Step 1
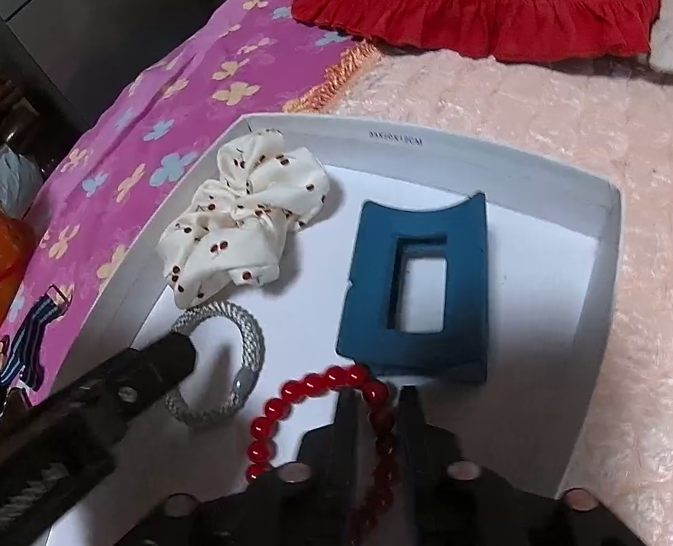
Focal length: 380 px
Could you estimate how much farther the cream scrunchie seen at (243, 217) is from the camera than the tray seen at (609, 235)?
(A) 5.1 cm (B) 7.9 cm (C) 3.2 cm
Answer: A
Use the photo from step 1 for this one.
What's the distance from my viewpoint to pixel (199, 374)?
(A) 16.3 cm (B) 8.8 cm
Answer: A
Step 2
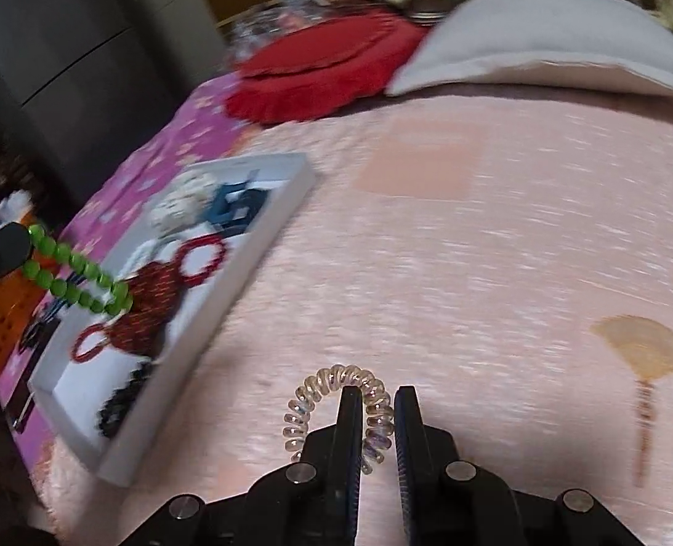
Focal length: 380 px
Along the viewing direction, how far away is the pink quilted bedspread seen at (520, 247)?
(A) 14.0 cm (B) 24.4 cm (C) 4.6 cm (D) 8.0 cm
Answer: B
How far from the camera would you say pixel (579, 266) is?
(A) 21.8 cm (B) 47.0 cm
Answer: A
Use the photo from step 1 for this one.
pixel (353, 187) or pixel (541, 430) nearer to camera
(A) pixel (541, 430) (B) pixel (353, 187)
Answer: A
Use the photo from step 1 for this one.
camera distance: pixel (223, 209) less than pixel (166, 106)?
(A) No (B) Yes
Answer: B
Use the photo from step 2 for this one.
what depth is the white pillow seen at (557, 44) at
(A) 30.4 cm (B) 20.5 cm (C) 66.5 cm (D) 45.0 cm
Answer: A
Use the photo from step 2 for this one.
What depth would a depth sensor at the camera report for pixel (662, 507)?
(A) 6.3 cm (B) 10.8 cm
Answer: B
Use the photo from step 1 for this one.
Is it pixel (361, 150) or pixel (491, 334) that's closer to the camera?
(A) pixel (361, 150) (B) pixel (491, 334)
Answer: B
